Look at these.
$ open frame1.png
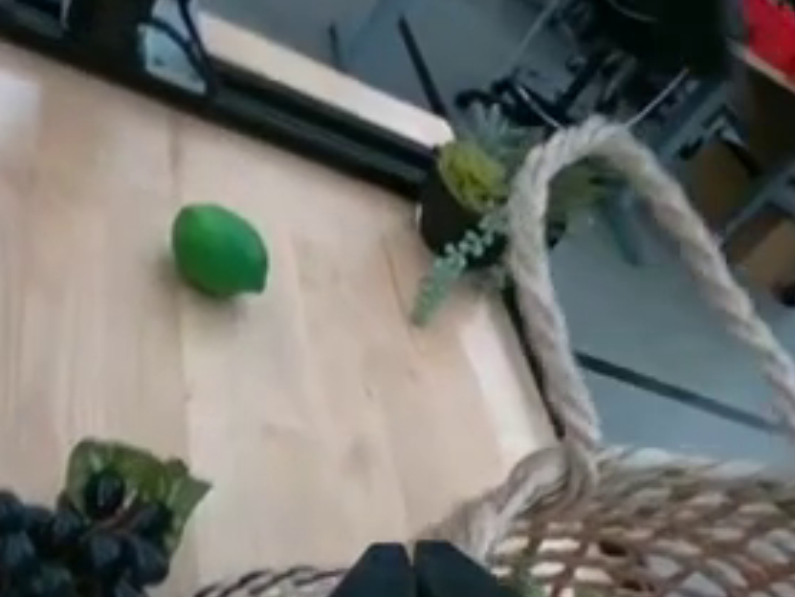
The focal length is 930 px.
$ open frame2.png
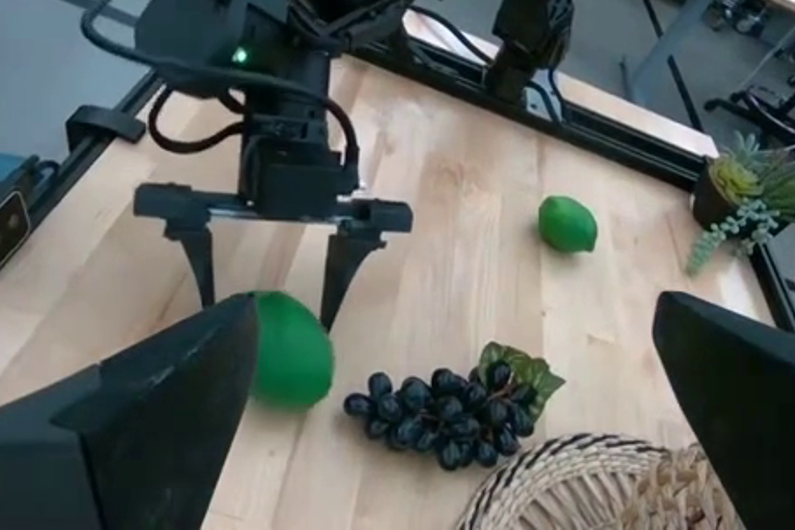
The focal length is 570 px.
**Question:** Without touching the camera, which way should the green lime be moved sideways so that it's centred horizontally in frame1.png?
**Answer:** right

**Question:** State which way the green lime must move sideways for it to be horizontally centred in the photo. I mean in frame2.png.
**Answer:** left

